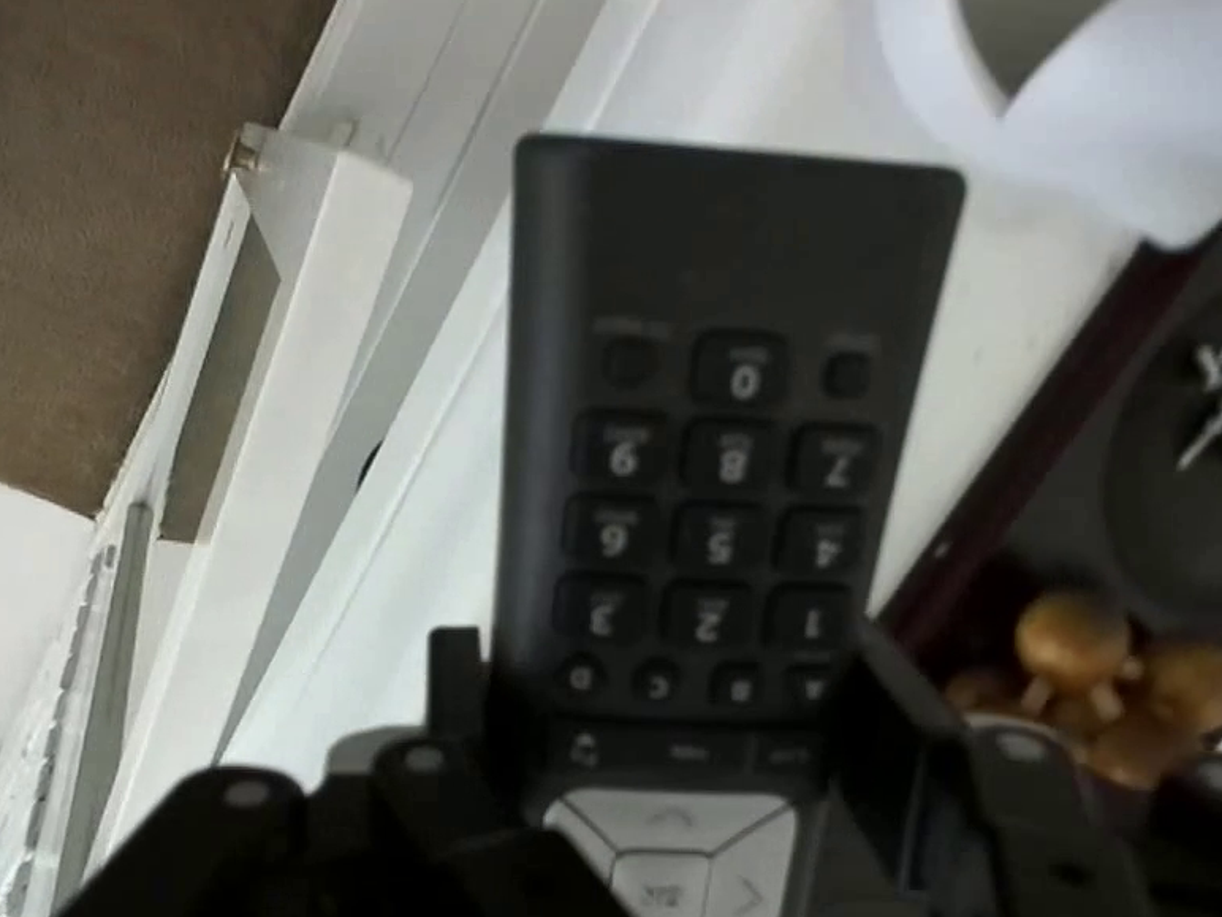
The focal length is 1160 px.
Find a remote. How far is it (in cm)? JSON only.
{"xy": [724, 271], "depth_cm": 13.0}
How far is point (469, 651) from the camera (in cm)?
15.3
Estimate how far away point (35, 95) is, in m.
1.34
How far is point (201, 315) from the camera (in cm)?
131.4
